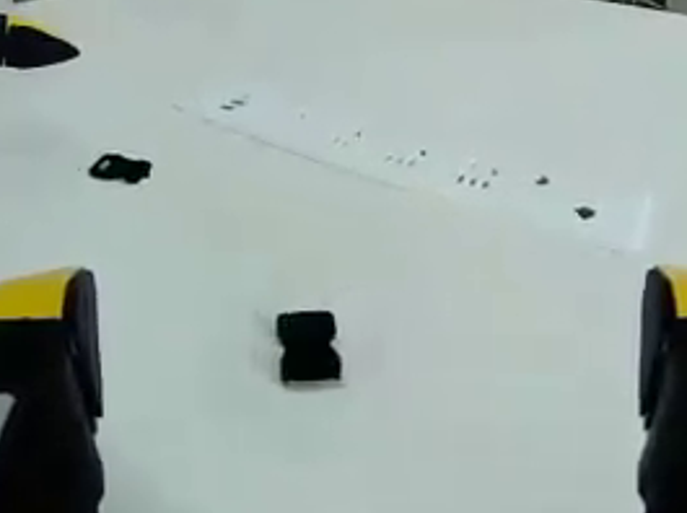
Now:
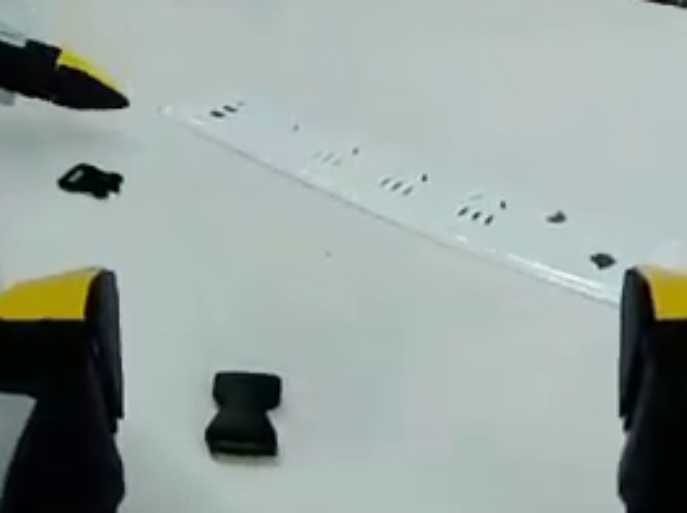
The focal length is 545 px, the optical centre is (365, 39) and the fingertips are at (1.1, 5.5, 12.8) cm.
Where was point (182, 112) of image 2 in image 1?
[195, 108]
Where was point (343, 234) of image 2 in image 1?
[362, 201]
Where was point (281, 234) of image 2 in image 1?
[306, 204]
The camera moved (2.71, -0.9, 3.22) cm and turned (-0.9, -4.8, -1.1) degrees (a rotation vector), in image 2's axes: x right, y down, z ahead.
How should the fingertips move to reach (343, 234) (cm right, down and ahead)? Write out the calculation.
Same point in image 1: (362, 201)
Lens distortion: small
With the camera's turn undone = (362, 201) rotated by (0.9, 4.8, 1.1) degrees = (405, 193)
Shift in x = 405 - 343 = 62 px
Pixels from centre = 405 - 365 = 40 px
Depth = (focal length × move right - pixels from centre × move ahead) / shift = (545 × 2.71 - 40 × 3.22) / 62 = (1476.95 - 128.8) / 62 = 1348.15 / 62 = 21.7 cm
Right of the camera ≈ -0.9 cm
Down from the camera ≈ 8.2 cm
Offset = (right, down, depth) - fingertips = (-0.9, 8.2, 21.7) - (1.1, 5.5, 12.8) = (-2.0, 2.7, 8.9) cm
Between the fingers? no
